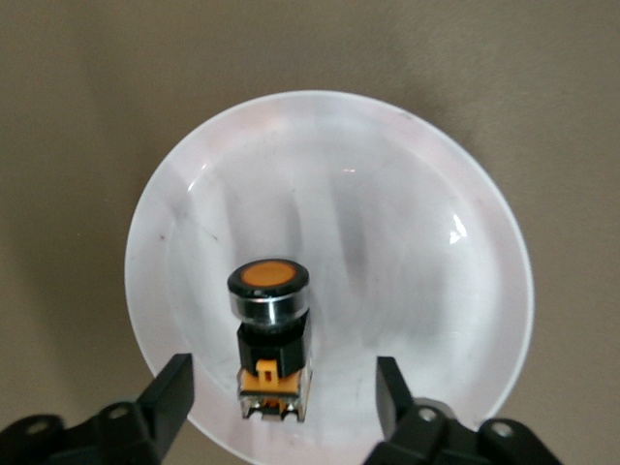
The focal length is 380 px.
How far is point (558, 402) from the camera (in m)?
0.172
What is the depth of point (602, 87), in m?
0.143
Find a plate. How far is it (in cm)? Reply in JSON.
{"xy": [336, 183], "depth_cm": 16.5}
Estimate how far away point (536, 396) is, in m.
0.173
